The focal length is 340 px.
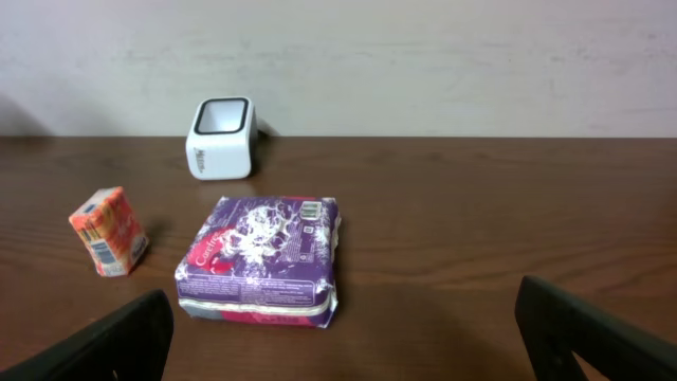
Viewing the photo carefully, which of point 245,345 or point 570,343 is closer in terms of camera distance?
point 570,343

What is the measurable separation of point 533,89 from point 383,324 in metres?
0.461

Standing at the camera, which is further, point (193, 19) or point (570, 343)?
point (193, 19)

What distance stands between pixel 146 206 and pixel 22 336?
0.187m

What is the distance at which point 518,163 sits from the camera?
1.651ft

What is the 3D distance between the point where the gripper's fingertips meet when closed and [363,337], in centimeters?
19.6

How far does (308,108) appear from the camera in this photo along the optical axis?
1.917 ft

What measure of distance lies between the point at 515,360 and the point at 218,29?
0.560 m

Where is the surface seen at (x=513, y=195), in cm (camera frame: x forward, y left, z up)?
(43.3, -22.6, -0.8)

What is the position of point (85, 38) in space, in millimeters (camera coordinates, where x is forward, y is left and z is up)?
(554, 408, 245)

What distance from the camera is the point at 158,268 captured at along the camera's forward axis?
1.130ft

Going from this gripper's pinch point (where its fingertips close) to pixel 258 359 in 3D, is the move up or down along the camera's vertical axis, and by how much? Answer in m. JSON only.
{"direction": "down", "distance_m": 0.094}

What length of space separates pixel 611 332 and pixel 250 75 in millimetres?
575

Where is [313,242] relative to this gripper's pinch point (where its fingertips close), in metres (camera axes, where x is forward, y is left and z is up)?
(0.186, 0.018, -0.009)

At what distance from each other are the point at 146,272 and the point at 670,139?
779mm

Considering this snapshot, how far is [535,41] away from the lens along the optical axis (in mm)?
500

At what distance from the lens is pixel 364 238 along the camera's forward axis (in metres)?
0.372

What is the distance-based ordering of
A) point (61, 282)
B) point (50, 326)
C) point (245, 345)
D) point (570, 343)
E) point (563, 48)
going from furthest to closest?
point (563, 48) → point (61, 282) → point (50, 326) → point (245, 345) → point (570, 343)

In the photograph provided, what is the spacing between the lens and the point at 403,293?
1.003ft

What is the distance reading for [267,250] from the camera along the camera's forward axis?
27.4 centimetres

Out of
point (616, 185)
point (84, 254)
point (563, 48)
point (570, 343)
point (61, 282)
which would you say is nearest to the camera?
point (570, 343)

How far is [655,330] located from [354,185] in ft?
1.051

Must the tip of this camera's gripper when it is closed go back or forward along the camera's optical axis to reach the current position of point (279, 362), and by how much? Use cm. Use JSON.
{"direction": "forward", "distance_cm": 16.1}

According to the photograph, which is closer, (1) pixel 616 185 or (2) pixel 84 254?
(2) pixel 84 254

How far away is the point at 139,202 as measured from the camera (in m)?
0.447

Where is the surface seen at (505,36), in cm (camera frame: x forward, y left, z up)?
(50.0, -24.9, 22.4)

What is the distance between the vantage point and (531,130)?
57.3cm
